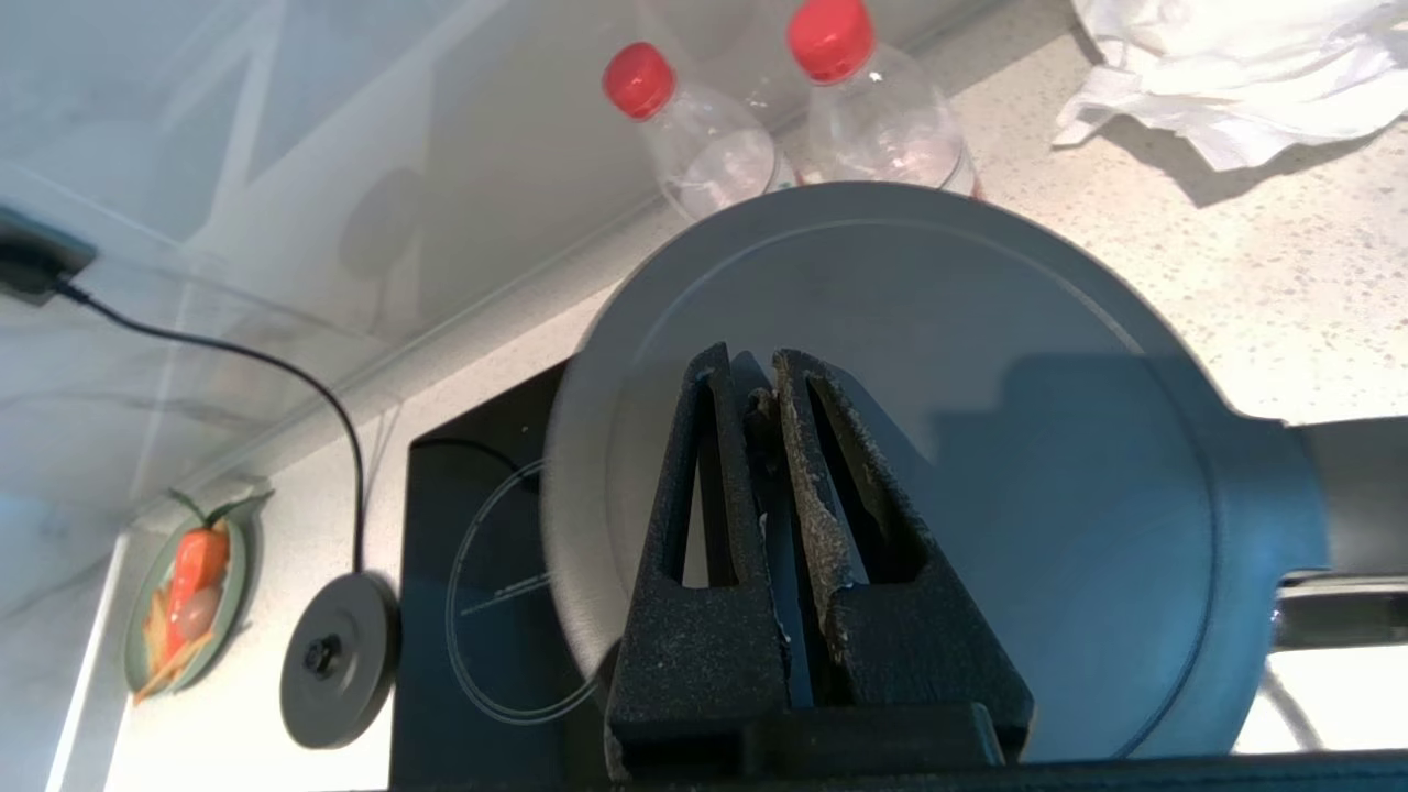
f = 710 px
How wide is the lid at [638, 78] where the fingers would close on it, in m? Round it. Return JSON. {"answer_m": 0.03}
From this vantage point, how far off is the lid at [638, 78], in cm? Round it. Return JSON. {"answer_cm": 32}
